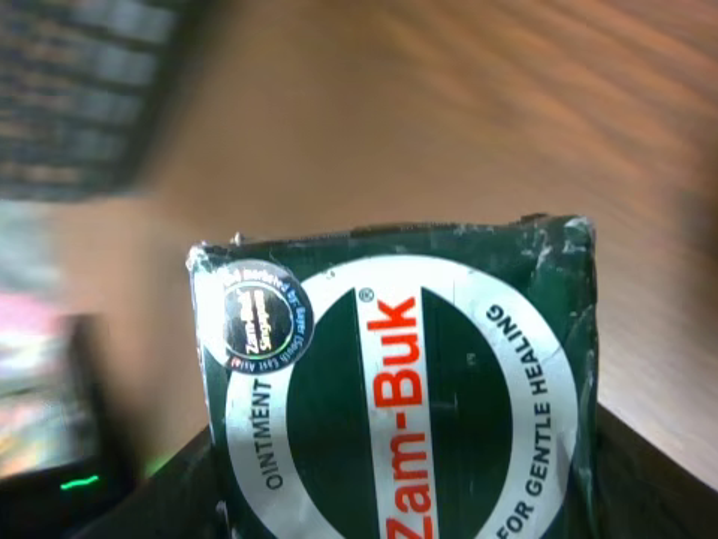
What depth would a depth sensor at the camera report for the box seen at (395, 390)?
=> 71 millimeters
hey which is further back, pixel (597, 114) or pixel (45, 39)
=> pixel (45, 39)
What's the as-the-crow-flies distance from the box seen at (395, 390) to pixel (53, 47)?
=> 374 millimeters
